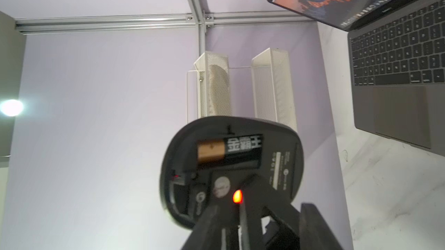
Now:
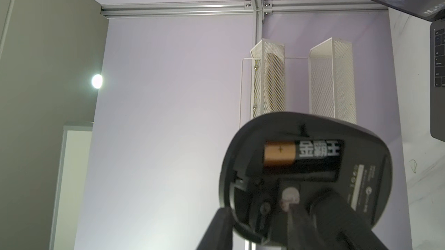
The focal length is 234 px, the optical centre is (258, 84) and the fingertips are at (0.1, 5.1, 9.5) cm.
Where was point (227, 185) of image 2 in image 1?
[166, 183]
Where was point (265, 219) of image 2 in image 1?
[201, 205]
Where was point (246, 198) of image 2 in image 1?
[184, 192]
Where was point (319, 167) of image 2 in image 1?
[245, 158]
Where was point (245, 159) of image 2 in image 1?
[182, 159]
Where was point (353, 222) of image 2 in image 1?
[274, 197]
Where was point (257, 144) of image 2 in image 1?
[191, 145]
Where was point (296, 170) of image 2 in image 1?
[226, 163]
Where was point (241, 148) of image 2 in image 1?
[177, 149]
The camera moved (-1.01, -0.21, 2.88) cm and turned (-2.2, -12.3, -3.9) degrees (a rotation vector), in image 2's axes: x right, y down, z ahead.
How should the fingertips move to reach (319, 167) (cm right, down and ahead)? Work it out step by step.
Match in image 1: (245, 158)
Lens distortion: small
Without the rotation = (245, 158) rotated by (2.2, 12.3, 3.9) degrees = (291, 149)
Parallax in x = 291 - 319 = -28 px
Pixels from centre = 291 - 258 = 33 px
Depth = (focal length × move right - pixels from centre × move ahead) / parallax = (234 × (-1.01) - 33 × 2.88) / (-28) = (-236.34 - 95.04) / (-28) = -331.38 / (-28) = 11.8 cm
Right of the camera ≈ 3.1 cm
Down from the camera ≈ 3.9 cm
From the fingertips = (right, down, depth) - fingertips = (3.1, 3.9, 11.8) - (0.1, 5.1, 9.5) = (3.0, -1.2, 2.3) cm
Is that point where the fingertips would close? no
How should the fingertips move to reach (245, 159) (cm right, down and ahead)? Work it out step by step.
Match in image 1: (182, 159)
Lens distortion: small, but non-square pixels can throw off triangulation
Estimated depth ≈ 10.1 cm
Right of the camera ≈ -0.5 cm
Down from the camera ≈ 3.1 cm
From the fingertips = (right, down, depth) - fingertips = (-0.5, 3.1, 10.1) - (0.1, 5.1, 9.5) = (-0.6, -2.0, 0.6) cm
Is that point where the fingertips would close? maybe
